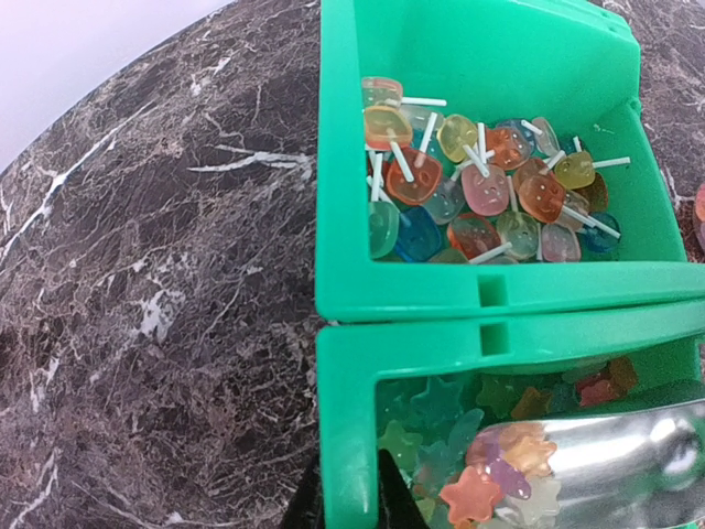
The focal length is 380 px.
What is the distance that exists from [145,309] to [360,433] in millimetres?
174

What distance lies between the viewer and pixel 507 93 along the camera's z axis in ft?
0.509

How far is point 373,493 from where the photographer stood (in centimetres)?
6.2

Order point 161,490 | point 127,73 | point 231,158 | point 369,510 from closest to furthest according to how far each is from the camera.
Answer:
point 369,510, point 161,490, point 231,158, point 127,73

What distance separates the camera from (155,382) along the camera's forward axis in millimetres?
180

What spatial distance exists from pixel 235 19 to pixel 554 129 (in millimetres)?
273

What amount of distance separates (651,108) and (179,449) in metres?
0.389

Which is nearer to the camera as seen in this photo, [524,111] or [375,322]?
[375,322]

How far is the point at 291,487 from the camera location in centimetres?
7.2

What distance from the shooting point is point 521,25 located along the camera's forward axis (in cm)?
11.9

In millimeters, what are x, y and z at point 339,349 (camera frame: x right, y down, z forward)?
(-1, 15, 68)

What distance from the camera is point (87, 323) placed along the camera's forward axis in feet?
0.643

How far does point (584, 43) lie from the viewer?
0.393ft

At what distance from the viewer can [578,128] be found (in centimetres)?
17.1

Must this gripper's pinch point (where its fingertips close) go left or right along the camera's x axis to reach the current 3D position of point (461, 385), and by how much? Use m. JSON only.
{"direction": "right", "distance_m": 0.043}

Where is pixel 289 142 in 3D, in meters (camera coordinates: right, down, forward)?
(-0.033, -0.075, 0.219)

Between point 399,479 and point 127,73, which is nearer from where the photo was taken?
point 399,479

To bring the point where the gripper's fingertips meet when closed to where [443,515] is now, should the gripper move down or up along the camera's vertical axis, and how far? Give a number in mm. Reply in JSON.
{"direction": "down", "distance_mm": 38}

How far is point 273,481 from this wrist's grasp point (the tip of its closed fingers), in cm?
9.0

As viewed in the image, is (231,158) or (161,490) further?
(231,158)

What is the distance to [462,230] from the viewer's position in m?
0.150

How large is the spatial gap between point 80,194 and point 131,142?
0.054 m

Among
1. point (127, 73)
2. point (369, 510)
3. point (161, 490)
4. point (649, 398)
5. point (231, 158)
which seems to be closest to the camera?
point (369, 510)

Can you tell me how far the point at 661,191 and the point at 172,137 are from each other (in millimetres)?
291

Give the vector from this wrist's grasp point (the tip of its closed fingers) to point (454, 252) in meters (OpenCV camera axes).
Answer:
(0.042, -0.059, 0.054)

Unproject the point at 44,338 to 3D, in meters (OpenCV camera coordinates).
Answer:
(-0.201, 0.049, 0.196)
